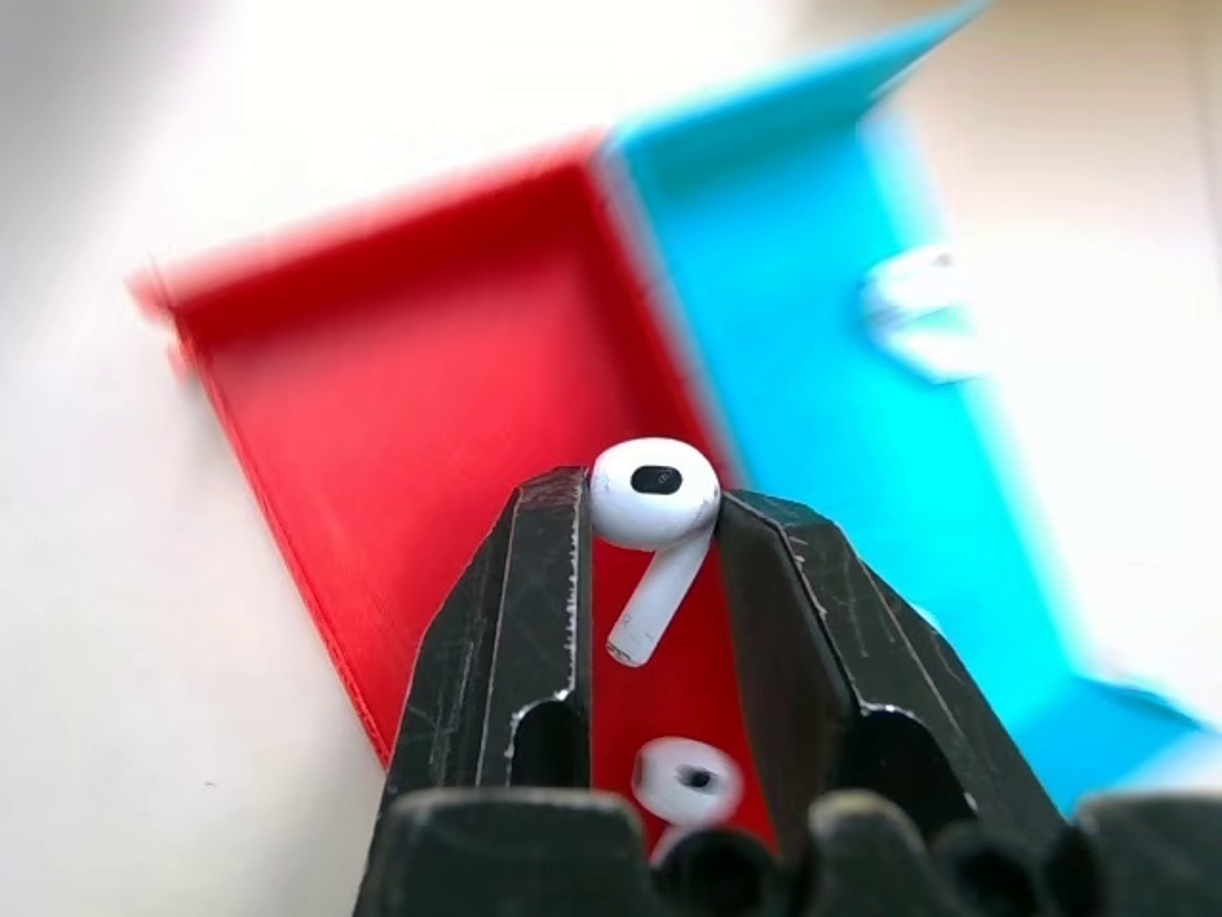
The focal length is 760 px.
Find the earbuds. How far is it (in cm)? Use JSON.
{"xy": [648, 514], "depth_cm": 9.6}
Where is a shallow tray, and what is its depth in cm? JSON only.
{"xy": [413, 480], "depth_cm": 13.9}
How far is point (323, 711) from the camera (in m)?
0.136
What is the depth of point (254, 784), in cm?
13.3
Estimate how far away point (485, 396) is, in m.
0.143
